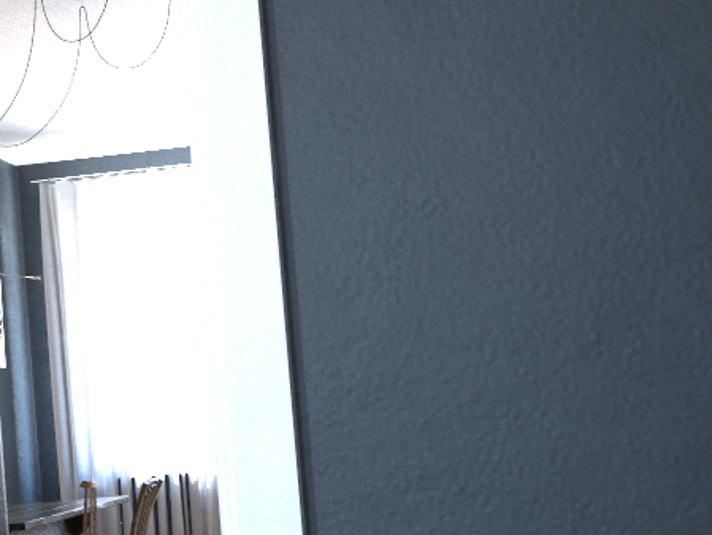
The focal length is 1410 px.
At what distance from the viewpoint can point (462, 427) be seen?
162 centimetres

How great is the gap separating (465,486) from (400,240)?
29 cm

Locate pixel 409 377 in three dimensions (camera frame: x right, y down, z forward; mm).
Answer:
(62, 127, 1632)

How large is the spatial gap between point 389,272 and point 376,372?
0.38 feet

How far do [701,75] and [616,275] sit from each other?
244mm

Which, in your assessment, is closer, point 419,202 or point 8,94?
point 419,202

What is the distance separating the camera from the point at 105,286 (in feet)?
30.9

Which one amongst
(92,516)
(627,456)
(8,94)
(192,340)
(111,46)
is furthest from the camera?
(192,340)

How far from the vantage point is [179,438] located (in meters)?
9.26

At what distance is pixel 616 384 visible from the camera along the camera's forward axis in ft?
5.28

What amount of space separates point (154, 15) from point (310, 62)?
519 cm

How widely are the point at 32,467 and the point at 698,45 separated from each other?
8.31 metres

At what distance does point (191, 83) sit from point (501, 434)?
0.55 metres

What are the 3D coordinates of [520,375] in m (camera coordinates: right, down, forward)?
(0.19, 0.12, 1.62)

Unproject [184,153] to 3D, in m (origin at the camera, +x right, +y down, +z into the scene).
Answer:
(-1.17, -0.77, 9.59)

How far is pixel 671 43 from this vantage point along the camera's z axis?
164 centimetres

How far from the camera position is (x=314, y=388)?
164cm

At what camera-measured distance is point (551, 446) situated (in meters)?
1.61

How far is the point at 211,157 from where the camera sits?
5.41ft

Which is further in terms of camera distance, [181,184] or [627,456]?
[181,184]

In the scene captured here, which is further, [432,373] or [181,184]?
[181,184]

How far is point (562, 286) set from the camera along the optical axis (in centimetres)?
162

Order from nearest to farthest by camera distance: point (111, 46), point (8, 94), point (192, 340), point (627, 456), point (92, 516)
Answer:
point (627, 456) → point (92, 516) → point (111, 46) → point (8, 94) → point (192, 340)
